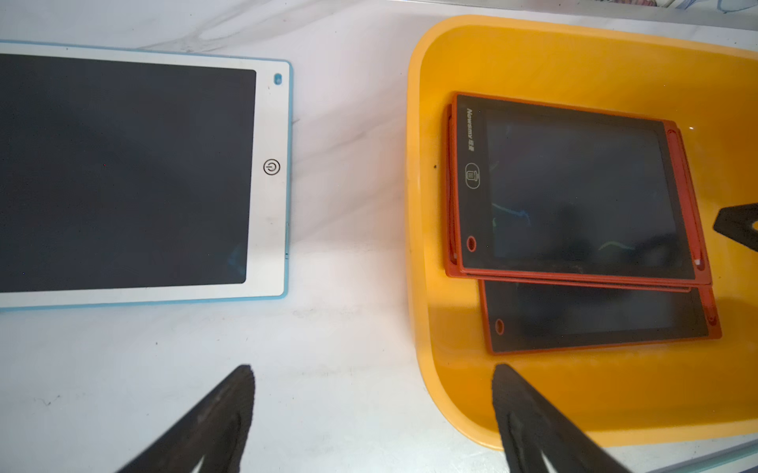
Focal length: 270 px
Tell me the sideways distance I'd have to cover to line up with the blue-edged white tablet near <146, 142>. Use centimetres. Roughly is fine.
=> left: 18
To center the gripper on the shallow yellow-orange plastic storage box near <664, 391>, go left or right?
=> right
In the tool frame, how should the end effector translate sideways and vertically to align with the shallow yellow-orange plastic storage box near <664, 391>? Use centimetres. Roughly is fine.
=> right: 21, then down: 10
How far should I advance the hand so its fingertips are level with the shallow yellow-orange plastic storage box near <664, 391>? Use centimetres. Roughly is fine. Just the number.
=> 6
